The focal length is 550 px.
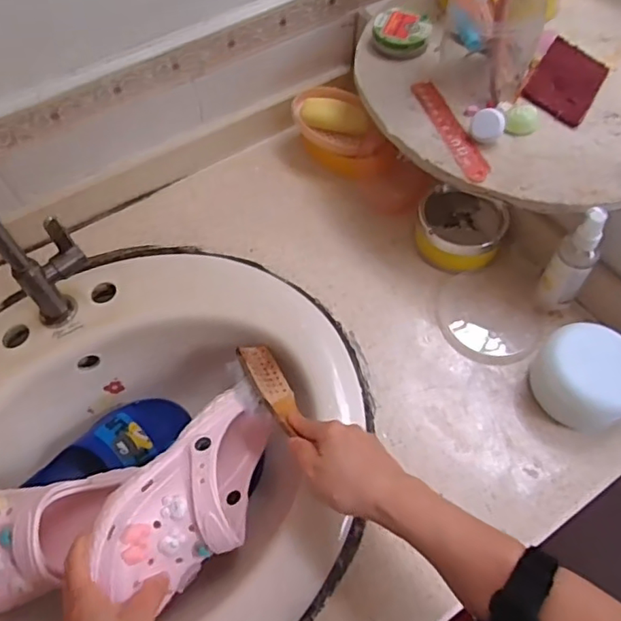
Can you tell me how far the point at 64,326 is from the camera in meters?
0.612

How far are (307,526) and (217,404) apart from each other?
0.465ft

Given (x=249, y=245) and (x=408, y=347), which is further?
(x=249, y=245)

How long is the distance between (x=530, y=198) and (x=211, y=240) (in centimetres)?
37.4

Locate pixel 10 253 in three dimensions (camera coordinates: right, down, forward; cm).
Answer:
(-29.0, -5.6, 51.9)

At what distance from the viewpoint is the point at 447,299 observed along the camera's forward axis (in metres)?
0.623

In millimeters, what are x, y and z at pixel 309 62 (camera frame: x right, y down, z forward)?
(-1, -342, 721)

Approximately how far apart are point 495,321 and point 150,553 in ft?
1.345

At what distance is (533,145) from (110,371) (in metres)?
0.530

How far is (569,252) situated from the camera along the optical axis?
0.547 m

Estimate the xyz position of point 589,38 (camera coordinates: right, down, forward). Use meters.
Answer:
(0.335, -0.327, 0.630)

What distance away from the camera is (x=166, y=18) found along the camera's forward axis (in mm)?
606

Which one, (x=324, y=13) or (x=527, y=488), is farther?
(x=324, y=13)

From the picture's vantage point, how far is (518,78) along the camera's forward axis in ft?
1.915

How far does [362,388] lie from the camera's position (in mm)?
573

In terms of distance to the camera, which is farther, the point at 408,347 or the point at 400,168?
the point at 400,168

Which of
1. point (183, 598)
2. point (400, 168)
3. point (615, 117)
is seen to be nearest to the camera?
point (183, 598)

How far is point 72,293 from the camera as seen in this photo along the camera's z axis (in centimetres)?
63.7

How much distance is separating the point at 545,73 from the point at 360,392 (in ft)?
1.356

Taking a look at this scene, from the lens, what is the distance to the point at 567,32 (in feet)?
2.082

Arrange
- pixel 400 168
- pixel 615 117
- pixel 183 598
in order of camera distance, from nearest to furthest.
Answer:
pixel 183 598 < pixel 615 117 < pixel 400 168

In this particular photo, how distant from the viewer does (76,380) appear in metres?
0.631

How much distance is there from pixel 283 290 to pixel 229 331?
0.078 metres
